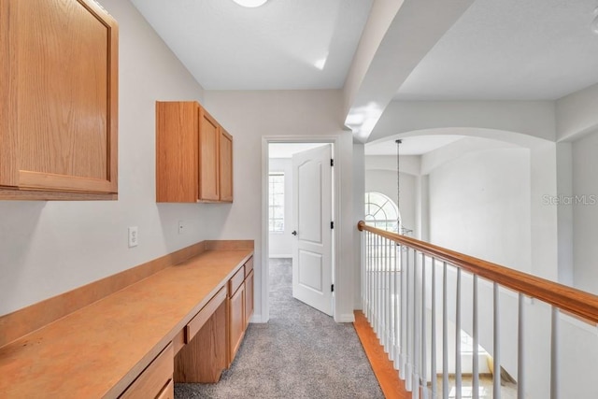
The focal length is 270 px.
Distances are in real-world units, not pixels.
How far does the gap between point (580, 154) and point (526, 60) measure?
5.43 ft

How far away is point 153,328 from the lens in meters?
1.06

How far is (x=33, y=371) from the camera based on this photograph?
799mm

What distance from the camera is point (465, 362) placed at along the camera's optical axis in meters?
5.15

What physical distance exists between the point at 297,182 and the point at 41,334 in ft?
9.65

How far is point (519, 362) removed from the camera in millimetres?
850

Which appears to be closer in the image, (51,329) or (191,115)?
(51,329)

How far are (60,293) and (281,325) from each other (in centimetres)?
207

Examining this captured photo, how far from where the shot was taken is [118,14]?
5.00ft

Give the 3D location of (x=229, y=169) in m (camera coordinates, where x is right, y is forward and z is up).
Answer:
(-0.71, 2.72, 0.31)

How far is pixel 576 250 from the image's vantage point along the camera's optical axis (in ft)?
9.94

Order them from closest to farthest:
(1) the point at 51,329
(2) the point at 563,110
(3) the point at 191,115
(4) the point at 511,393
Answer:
1. (1) the point at 51,329
2. (3) the point at 191,115
3. (2) the point at 563,110
4. (4) the point at 511,393

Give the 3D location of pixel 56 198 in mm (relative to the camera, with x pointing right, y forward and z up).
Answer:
(-757, 828, 3)

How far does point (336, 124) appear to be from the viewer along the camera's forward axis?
9.40 feet

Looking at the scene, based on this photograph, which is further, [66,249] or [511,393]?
[511,393]

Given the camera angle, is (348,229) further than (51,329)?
Yes

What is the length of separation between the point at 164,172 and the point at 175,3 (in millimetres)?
1077

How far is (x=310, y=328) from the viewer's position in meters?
2.73

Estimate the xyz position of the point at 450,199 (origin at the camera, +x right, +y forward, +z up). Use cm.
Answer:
(330, 577, 0)

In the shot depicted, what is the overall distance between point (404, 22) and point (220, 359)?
2364 mm

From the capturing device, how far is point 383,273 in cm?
233

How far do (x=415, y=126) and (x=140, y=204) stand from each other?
2.93 m

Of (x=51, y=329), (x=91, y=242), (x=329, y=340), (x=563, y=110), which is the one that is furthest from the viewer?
(x=563, y=110)
